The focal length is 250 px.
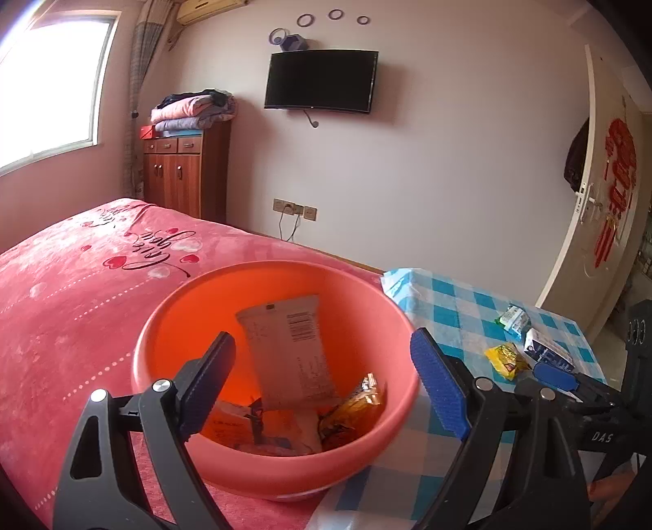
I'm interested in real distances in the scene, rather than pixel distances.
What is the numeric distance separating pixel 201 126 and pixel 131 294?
1.392 m

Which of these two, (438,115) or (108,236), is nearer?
(108,236)

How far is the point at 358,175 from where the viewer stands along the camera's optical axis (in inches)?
58.69

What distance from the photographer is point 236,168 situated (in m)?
1.797

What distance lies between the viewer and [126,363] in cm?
33.1

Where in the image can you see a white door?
(603, 195)

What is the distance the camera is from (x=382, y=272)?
169.4cm

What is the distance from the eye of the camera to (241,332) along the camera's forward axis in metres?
0.260

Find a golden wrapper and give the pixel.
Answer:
[358, 403]

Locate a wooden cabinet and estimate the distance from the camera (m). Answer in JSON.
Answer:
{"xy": [186, 171], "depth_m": 1.606}

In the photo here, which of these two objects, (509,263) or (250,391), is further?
(509,263)

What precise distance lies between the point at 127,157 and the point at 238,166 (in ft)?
4.040

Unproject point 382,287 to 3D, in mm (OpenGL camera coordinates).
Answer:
(162, -58, -663)

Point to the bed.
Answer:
[73, 293]

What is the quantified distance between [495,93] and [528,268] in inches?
44.29

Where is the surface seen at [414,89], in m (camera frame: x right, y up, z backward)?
(0.541, 1.034, -1.122)

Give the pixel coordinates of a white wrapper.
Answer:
(289,355)

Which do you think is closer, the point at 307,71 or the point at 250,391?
the point at 250,391

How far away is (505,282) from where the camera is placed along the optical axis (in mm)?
1356

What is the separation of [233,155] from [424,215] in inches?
58.44

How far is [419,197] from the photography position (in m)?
1.400

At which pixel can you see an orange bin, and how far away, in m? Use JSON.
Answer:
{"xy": [276, 460], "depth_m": 0.088}

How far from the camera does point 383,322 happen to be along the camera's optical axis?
0.729 feet
